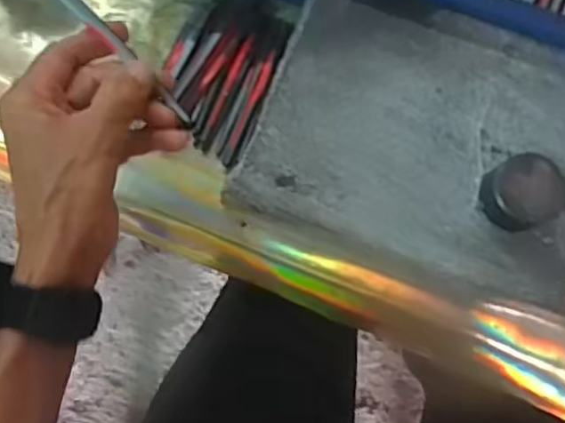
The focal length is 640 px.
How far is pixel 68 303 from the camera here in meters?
0.273

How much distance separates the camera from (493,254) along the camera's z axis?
0.363 metres

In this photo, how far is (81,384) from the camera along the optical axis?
2.836ft

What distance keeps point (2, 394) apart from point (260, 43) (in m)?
0.276

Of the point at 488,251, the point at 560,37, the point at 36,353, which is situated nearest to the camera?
the point at 36,353

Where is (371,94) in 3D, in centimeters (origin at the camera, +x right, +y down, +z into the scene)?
(4.8, -6.5, 37.7)

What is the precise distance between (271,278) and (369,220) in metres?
0.103

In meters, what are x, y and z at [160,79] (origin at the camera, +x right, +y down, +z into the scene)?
(-0.062, -0.066, 0.323)

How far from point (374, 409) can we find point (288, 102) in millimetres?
662

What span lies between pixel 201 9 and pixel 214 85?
2.28 inches

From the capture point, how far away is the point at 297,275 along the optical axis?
43.1cm

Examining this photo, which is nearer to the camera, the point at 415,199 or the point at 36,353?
the point at 36,353

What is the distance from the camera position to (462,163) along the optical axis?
1.229ft

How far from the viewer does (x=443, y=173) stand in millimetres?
371

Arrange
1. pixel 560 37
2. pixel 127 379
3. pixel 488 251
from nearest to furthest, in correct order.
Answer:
1. pixel 488 251
2. pixel 560 37
3. pixel 127 379

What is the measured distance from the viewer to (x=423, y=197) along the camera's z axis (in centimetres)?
36.6

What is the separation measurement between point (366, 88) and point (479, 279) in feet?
0.403

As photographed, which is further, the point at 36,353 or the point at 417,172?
the point at 417,172

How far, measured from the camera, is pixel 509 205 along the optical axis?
351mm

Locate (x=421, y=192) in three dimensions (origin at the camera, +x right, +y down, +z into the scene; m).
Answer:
(0.074, -0.009, 0.366)

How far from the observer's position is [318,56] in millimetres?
378

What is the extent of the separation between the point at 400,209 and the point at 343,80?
0.081 metres

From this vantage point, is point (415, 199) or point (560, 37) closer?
point (415, 199)
